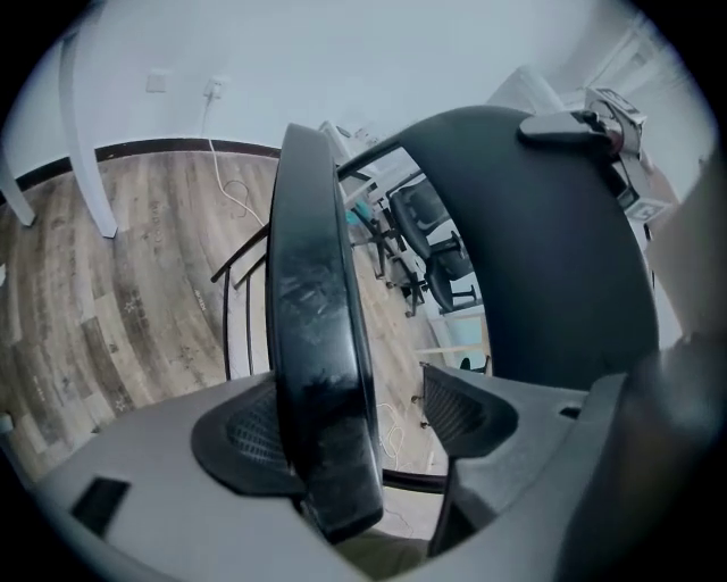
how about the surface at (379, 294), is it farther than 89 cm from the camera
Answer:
yep
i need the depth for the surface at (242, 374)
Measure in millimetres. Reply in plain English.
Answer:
Seen from the camera, the surface at (242, 374) lies at a depth of 568 mm.
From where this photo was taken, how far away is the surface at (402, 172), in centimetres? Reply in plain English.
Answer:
The distance between the lens and the surface at (402, 172) is 166.7 cm.
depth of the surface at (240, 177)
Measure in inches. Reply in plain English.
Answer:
The camera is separated from the surface at (240, 177) by 29.4 in.
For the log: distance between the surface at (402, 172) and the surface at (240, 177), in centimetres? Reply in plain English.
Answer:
The estimated distance from the surface at (240, 177) to the surface at (402, 172) is 161.4 cm.
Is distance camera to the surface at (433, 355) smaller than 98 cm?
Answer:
nope
